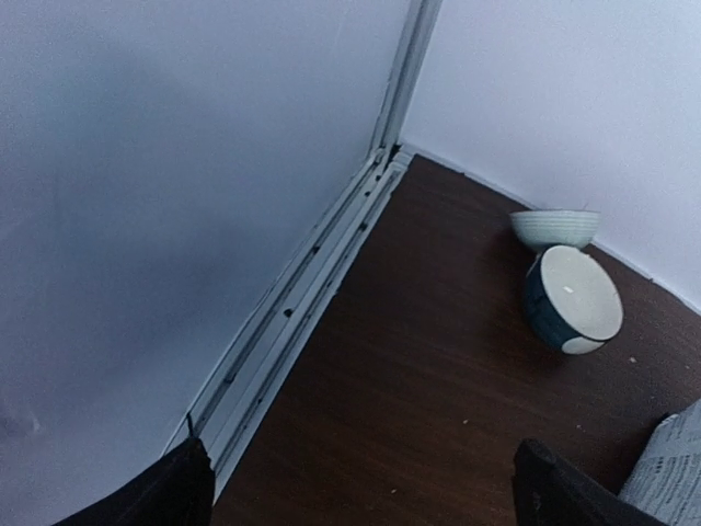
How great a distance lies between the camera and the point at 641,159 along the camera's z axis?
0.383 meters

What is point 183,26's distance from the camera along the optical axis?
0.106m

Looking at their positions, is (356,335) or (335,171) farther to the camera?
(335,171)

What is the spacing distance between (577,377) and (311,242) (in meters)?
0.314

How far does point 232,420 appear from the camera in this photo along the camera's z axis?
0.250m

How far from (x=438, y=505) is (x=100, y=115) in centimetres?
30.9

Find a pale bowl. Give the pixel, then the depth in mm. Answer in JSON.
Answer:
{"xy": [555, 228], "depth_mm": 350}

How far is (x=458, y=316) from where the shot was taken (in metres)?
0.347

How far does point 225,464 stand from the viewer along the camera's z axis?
0.756ft

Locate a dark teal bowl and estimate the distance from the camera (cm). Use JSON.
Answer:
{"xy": [570, 298], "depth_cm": 35.0}

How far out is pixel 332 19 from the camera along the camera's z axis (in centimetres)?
21.0

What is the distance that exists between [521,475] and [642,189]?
0.512m

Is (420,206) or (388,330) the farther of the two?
(420,206)

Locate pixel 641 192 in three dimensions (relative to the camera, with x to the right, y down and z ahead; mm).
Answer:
(403, -117, 413)

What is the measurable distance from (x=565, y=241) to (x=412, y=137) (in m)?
0.271

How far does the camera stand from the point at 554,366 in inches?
13.14

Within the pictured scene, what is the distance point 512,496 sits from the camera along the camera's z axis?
0.821 feet

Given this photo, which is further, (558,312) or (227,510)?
(558,312)

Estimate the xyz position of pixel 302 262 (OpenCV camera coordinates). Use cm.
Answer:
(-5.6, -1.1, 35.7)
